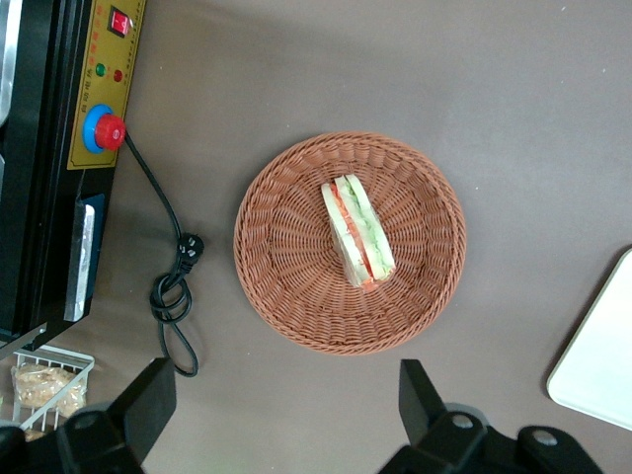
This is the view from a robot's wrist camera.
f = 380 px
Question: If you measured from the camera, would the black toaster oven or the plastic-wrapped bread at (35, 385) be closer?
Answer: the black toaster oven

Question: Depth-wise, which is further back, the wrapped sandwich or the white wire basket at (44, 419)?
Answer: the white wire basket

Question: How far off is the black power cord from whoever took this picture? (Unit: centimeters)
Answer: around 52.8 cm

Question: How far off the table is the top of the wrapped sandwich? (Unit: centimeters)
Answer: around 13.1 cm

